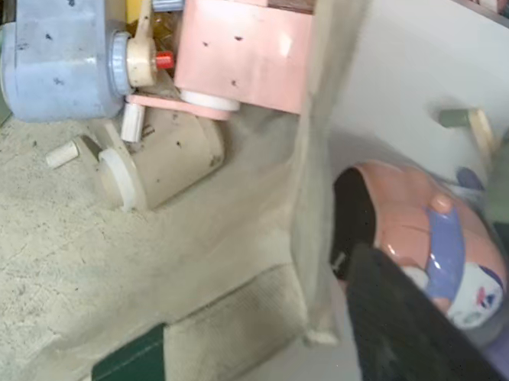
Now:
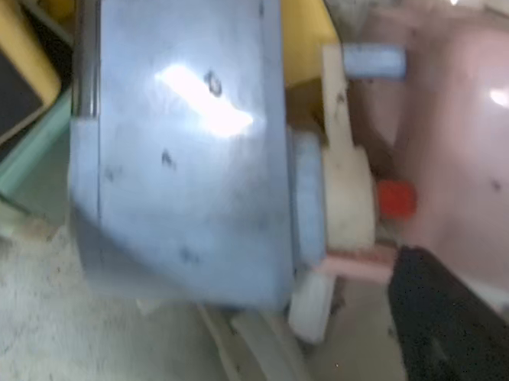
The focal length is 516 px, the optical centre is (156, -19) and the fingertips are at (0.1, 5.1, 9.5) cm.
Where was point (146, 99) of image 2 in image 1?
[38, 9]
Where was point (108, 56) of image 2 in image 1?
out of view
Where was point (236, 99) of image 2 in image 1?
[80, 6]
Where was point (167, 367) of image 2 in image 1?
[65, 195]
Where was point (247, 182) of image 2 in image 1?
[84, 43]
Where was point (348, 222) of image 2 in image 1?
[137, 66]
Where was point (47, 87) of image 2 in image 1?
out of view
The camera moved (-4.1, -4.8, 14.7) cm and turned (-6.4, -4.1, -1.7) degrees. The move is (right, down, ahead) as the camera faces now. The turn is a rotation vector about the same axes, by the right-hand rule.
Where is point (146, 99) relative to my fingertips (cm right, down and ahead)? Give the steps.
In image 1: (38, 9)
Lens distortion: small
Corrected for the turn = (38, 9) rotated by (6.4, 4.1, 1.7) degrees = (76, -52)
Shift in y = -52 − 99 = -151 px
Pixels from centre = -52 − (-19) = -33 px
Depth = (focal length × move down − pixels from centre × move ahead) ÷ shift = (516 × (-4.8) − (-33) × 14.7) ÷ (-151) = (-2476.8 − (-485.1)) ÷ (-151) = -1991.7 ÷ (-151) = 13.2 cm
Right of the camera ≈ -0.3 cm
Down from the camera ≈ 2.8 cm
Offset = (right, down, depth) − fingertips = (-0.3, 2.8, 13.2) − (0.1, 5.1, 9.5) = (-0.4, -2.3, 3.7) cm
Is that point where the fingertips would close? no
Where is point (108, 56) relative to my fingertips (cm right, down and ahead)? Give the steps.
In image 1: out of view, so can't triangulate
Depth ≈ 14.3 cm
Right of the camera ≈ -1.3 cm
Down from the camera ≈ 1.9 cm
Offset = (right, down, depth) − fingertips = (-1.3, 1.9, 14.3) − (0.1, 5.1, 9.5) = (-1.4, -3.2, 4.8) cm
Is that point where the fingertips would close? no
